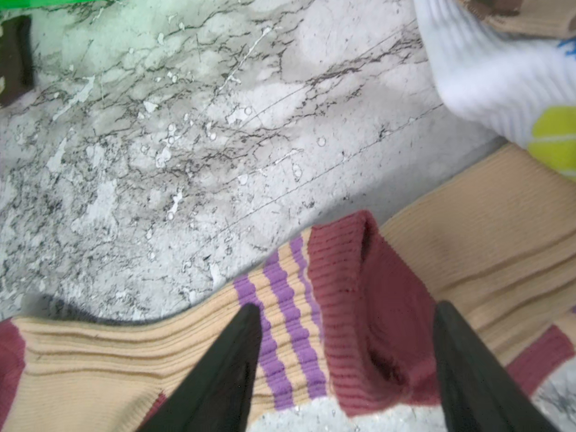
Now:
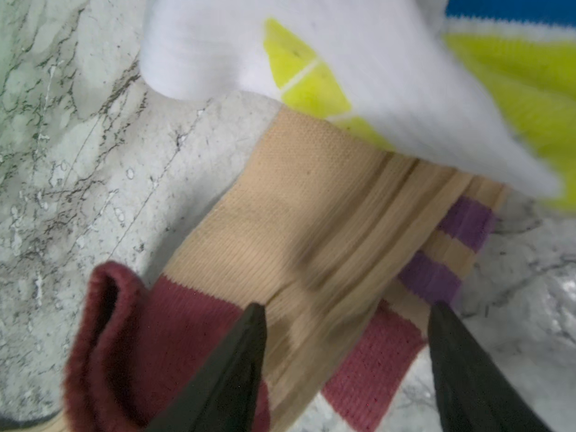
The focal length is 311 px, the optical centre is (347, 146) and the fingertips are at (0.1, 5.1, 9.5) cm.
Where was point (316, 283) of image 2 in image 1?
[506, 285]
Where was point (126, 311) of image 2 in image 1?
[377, 253]
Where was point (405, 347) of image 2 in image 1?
[558, 354]
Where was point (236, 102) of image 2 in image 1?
[450, 125]
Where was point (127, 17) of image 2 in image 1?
[363, 21]
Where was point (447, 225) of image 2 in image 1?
out of view
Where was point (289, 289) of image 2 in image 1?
[477, 281]
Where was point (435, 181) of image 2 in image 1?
out of view
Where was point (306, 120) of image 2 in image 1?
[531, 163]
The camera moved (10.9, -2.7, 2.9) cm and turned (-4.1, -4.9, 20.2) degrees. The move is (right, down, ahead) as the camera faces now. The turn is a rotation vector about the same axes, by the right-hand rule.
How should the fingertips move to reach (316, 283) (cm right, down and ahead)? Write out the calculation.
In image 1: (506, 285)
Lens distortion: small
With the camera's turn undone = (506, 285) rotated by (4.1, 4.9, -20.2) degrees = (573, 197)
Disparity in x = 573 - 316 = 257 px
Pixels from centre = 573 - 347 = 226 px
Depth = (focal length * move right - pixels from centre * move ahead) / disparity = (311 * 10.9 - 226 * 2.9) / 257 = (3389.9 - 655.4) / 257 = 2734.5 / 257 = 10.6 cm
Right of the camera: about -1.0 cm
Down from the camera: about 4.4 cm
From the fingertips = (right, down, depth) - fingertips = (-1.0, 4.4, 10.6) - (0.1, 5.1, 9.5) = (-1.1, -0.7, 1.1) cm
Is that point where the fingertips would close? maybe
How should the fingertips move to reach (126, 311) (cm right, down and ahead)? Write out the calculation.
In image 1: (377, 253)
Lens distortion: small
With the camera's turn undone = (377, 253) rotated by (4.1, 4.9, -20.2) degrees = (434, 209)
Disparity in x = 434 - 126 = 308 px
Pixels from centre = 434 - 347 = 87 px
Depth = (focal length * move right - pixels from centre * move ahead) / disparity = (311 * 10.9 - 87 * 2.9) / 308 = (3389.9 - 252.3) / 308 = 3137.6 / 308 = 10.2 cm
Right of the camera: about -7.2 cm
Down from the camera: about 5.1 cm
From the fingertips = (right, down, depth) - fingertips = (-7.2, 5.1, 10.2) - (0.1, 5.1, 9.5) = (-7.3, 0.0, 0.7) cm
Is that point where the fingertips would close? no
